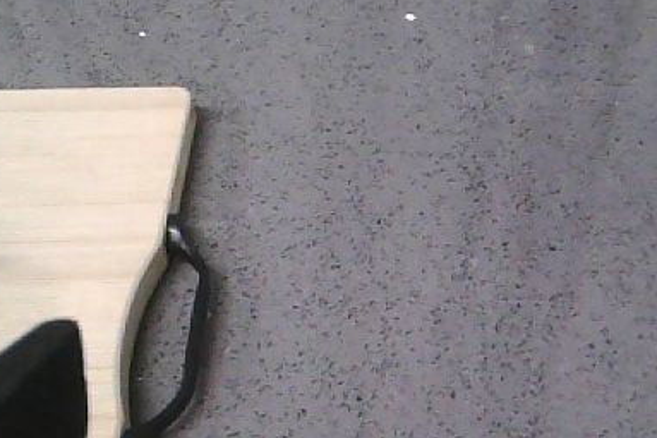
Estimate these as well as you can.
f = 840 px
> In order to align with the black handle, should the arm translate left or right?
Left, I think.
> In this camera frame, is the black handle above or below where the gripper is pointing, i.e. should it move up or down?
Shift down, then it points at the black handle.
